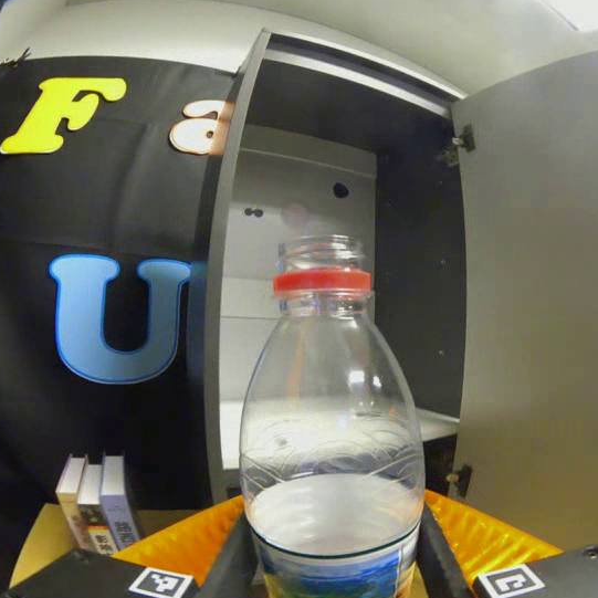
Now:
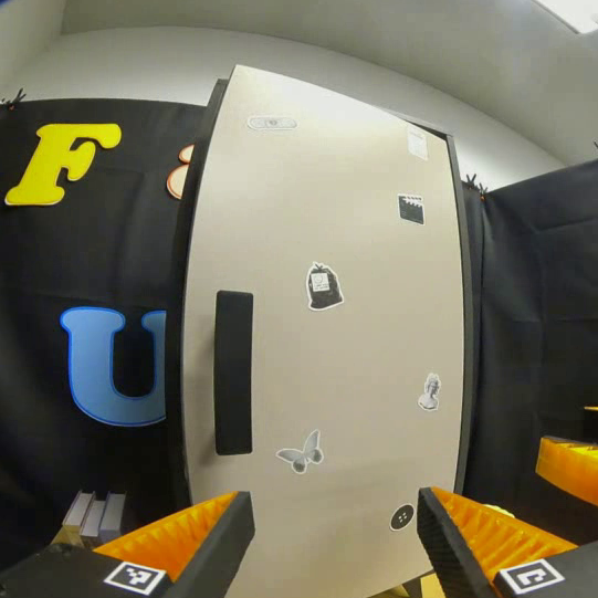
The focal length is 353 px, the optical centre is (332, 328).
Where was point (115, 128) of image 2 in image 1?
[120, 83]
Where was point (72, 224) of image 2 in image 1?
[68, 172]
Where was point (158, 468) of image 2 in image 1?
[161, 429]
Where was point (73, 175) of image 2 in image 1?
[74, 124]
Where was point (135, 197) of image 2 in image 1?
[136, 147]
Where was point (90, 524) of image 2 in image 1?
[88, 490]
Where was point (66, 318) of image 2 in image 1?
[56, 267]
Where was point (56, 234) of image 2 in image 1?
[51, 182]
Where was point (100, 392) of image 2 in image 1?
[88, 347]
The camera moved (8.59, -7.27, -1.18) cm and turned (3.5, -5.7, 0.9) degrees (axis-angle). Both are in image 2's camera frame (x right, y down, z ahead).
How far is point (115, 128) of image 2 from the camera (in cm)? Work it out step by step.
Same point in image 1: (120, 83)
Lens distortion: too large to triangulate
Depth by eye ~ 70.0 cm
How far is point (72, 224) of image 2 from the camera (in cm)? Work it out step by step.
Same point in image 1: (68, 172)
Lens distortion: too large to triangulate
Depth by eye ~ 65.0 cm
